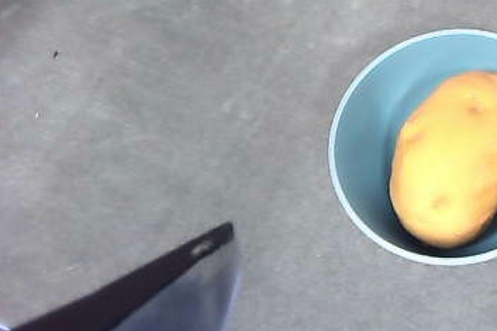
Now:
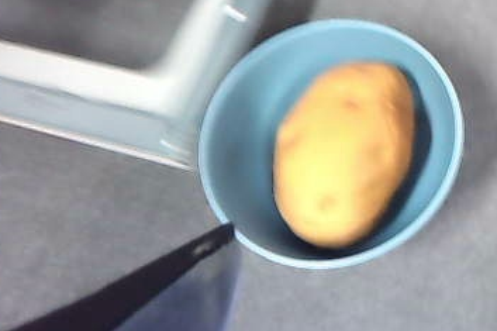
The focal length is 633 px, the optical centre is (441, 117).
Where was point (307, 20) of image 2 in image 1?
[434, 26]
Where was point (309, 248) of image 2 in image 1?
[416, 244]
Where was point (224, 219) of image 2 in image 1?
[344, 204]
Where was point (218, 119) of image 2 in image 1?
[346, 109]
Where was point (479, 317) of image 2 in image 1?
out of view
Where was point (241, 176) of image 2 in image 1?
[359, 166]
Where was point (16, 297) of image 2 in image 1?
[135, 251]
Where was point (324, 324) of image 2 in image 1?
[418, 320]
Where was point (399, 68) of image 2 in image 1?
out of view
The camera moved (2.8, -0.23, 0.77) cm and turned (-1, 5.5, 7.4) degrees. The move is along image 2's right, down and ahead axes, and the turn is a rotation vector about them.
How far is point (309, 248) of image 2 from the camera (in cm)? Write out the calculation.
In image 1: (416, 244)
Lens distortion: small
Without the rotation = (416, 244) rotated by (1, -5.5, -7.4) degrees = (371, 240)
Disparity in x = 371 − 309 = 62 px
Pixels from centre = 371 − 441 = -70 px
Depth = (focal length × move right − pixels from centre × move ahead) ÷ disparity = (633 × 2.8 − (-70) × 0.77) ÷ 62 = (1772.4 − (-53.9)) ÷ 62 = 1826.3 ÷ 62 = 29.5 cm
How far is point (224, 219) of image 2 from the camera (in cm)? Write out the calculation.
In image 1: (344, 204)
Lens distortion: small
Without the rotation = (344, 204) rotated by (1, -5.5, -7.4) degrees = (293, 210)
Disparity in x = 293 − 224 = 69 px
Pixels from centre = 293 − 441 = -148 px
Depth = (focal length × move right − pixels from centre × move ahead) ÷ disparity = (633 × 2.8 − (-148) × 0.77) ÷ 69 = (1772.4 − (-113.96)) ÷ 69 = 1886.36 ÷ 69 = 27.3 cm
